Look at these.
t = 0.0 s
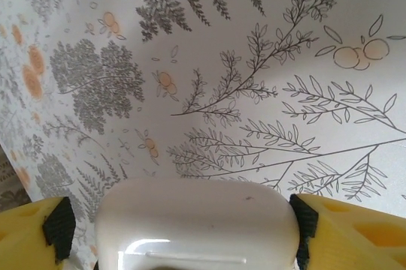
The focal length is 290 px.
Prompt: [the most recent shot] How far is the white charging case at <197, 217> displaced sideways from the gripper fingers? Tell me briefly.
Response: 0.4 cm right.

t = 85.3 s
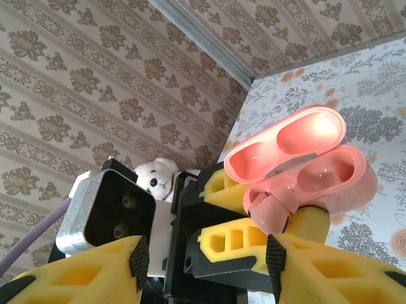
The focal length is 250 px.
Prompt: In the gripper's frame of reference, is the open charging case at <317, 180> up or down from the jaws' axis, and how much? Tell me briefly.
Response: Approximately 1.3 cm up.

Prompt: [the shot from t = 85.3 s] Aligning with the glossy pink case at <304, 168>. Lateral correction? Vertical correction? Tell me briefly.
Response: Roughly 4.5 cm right and 1.6 cm up.

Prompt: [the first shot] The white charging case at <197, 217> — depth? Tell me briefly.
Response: 7.7 cm.

